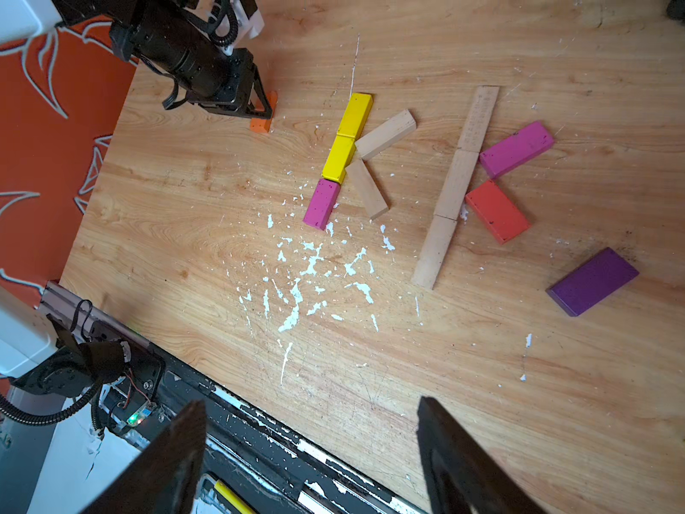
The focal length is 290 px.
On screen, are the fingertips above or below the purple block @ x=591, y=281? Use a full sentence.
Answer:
The fingertips appear below the purple block @ x=591, y=281 in the picture.
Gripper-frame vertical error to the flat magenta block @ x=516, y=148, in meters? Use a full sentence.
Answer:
The up/down offset of the flat magenta block @ x=516, y=148 from the tool axis, in the tool frame, is 0.043 metres up.
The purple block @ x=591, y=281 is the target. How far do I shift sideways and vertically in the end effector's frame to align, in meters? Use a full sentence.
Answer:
To line the gripper up with the purple block @ x=591, y=281 in its own frame, it should move 0.250 metres to the right and 0.051 metres down.
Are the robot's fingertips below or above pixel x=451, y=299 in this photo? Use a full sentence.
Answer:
The robot's fingertips appear below pixel x=451, y=299 in the photo.
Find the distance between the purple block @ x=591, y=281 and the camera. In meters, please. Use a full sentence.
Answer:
The camera sees the purple block @ x=591, y=281 at a depth of 0.260 metres.
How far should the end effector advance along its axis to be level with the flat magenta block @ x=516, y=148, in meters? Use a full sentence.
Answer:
Looking down the gripper's axis, the fingertips are behind the flat magenta block @ x=516, y=148 by 0.257 metres.
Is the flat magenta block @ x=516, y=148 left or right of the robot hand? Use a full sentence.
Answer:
To bring the tool in line with the flat magenta block @ x=516, y=148, nudge it right.
